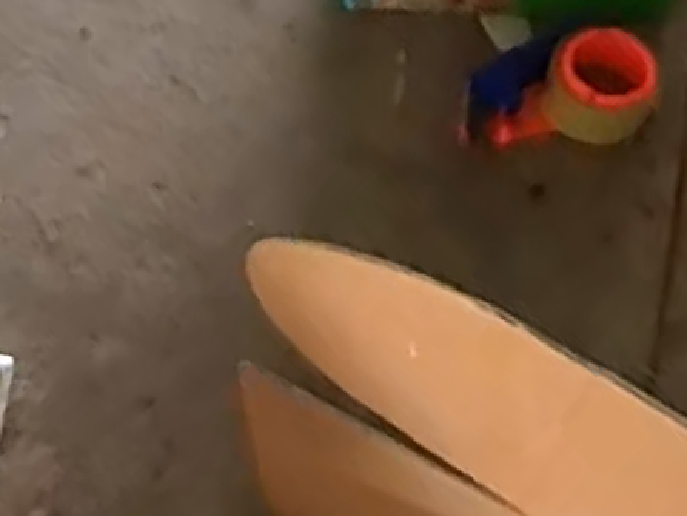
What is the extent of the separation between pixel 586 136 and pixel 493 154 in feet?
0.24

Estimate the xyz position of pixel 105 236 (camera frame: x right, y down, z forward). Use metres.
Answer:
(-0.185, -0.017, 0.928)

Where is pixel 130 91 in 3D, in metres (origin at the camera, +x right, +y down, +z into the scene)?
(-0.176, -0.137, 0.985)

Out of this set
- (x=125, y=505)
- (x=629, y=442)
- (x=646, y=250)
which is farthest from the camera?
(x=646, y=250)

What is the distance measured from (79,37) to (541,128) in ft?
1.29

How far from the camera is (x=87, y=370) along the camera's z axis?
0.89 metres

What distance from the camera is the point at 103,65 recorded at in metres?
1.00

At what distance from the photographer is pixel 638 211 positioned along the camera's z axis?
943 millimetres

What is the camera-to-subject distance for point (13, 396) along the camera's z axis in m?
0.87

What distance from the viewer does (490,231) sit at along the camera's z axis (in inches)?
36.85

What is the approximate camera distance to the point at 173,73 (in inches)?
39.05

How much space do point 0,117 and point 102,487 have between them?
31.8cm

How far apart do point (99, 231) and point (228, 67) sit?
179mm

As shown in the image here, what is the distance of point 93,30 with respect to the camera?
101.9 centimetres

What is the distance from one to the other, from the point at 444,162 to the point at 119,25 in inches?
12.03

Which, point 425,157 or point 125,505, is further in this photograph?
point 425,157

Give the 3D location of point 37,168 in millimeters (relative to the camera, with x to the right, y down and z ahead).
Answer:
(-243, -71, 947)

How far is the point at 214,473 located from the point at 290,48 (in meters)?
0.36

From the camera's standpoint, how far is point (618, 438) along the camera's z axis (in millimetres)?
308

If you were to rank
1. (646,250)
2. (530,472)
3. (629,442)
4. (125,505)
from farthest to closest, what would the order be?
(646,250) > (125,505) > (530,472) > (629,442)

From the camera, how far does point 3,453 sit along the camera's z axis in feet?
2.78

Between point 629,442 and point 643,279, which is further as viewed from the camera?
point 643,279
